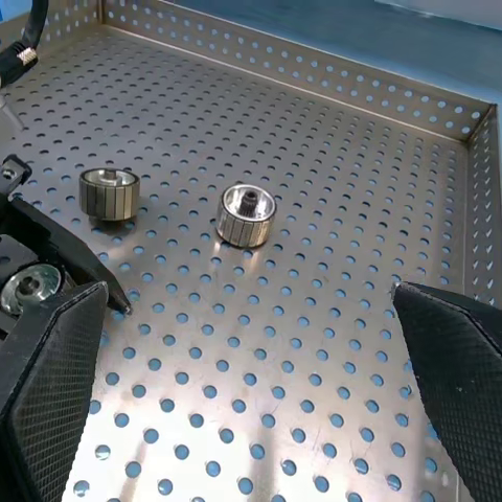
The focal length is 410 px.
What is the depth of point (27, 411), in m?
0.061
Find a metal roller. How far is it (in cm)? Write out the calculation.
Pixel: (108, 190)
Edges: (80, 195), (138, 195)
Size in the image = 138 − 80 = 58 px
True size ≈ 3.5 cm
Depth = focal length × true size / size in the image = 410 × 3.5 / 58 = 24.7 cm
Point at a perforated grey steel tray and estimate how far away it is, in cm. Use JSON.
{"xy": [254, 379], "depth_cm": 20.4}
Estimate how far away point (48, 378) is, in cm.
6.8
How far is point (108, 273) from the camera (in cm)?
21.8
